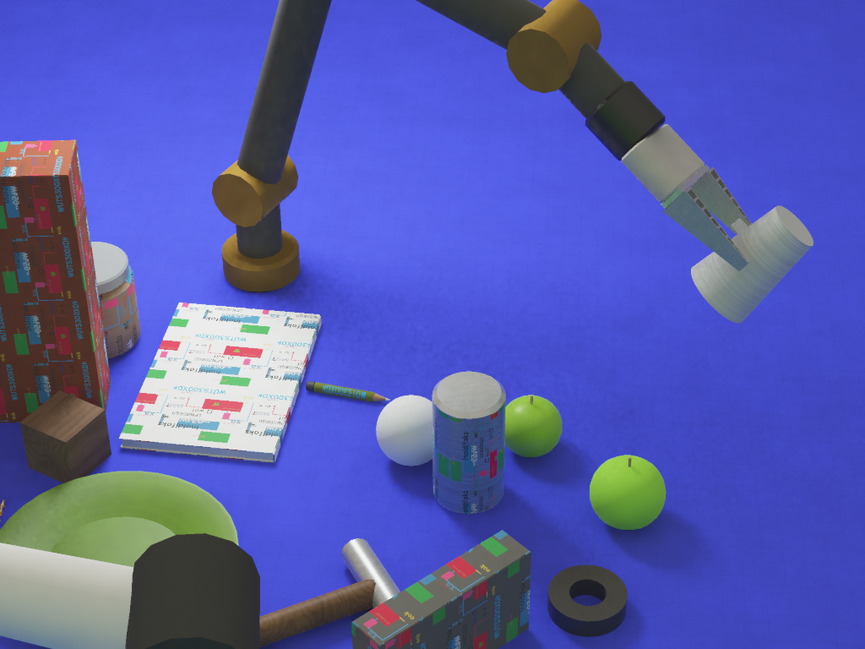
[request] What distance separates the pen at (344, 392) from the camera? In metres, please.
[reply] 1.8 m.
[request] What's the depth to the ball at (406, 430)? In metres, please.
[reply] 1.7 m.
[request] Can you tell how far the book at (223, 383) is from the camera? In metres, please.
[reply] 1.9 m.
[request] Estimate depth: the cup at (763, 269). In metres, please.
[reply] 1.7 m.
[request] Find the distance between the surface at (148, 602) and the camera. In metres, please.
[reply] 1.0 m.
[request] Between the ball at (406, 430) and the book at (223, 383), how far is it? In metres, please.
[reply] 0.2 m.
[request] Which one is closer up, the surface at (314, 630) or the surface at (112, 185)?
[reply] The surface at (314, 630).
